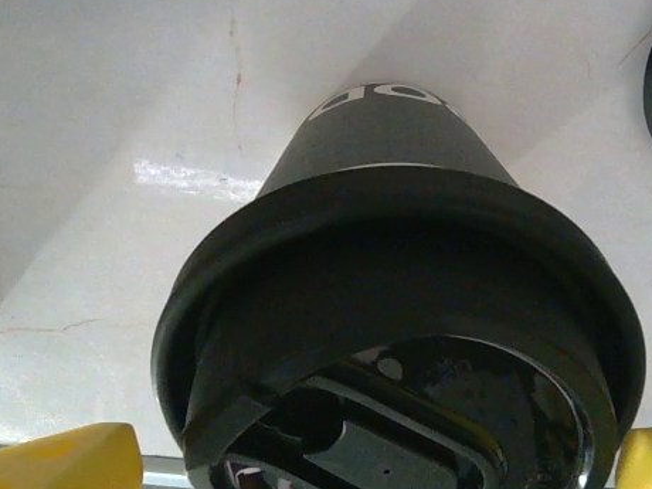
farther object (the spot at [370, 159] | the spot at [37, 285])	spot at [37, 285]
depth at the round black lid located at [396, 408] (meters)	0.080
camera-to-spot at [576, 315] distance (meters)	0.083
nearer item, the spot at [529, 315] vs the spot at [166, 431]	spot at [529, 315]
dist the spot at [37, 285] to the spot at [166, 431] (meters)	0.094
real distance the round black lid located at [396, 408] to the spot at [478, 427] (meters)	0.014
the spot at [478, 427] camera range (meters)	0.084
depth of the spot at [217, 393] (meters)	0.078
